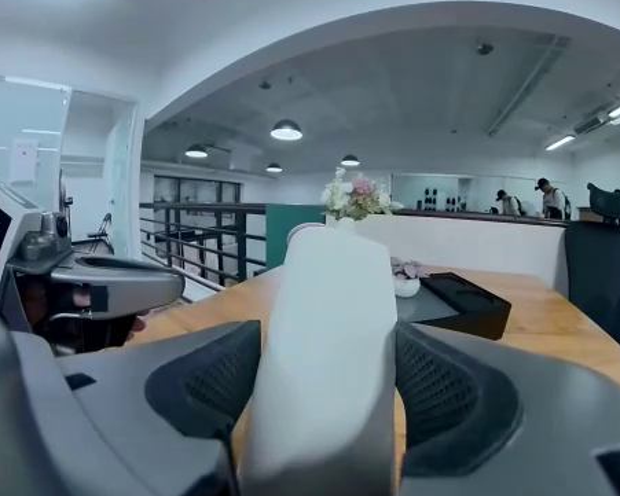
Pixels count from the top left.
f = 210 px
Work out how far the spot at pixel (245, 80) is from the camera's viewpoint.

287 cm

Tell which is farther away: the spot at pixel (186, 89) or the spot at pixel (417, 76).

the spot at pixel (417, 76)

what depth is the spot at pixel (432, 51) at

187 cm

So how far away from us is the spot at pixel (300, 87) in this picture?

307 cm

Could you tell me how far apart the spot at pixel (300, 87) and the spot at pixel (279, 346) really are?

416 cm

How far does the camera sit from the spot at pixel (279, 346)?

9 cm

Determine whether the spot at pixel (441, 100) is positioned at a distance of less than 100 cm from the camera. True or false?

false

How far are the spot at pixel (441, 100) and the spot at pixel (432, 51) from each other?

137 cm

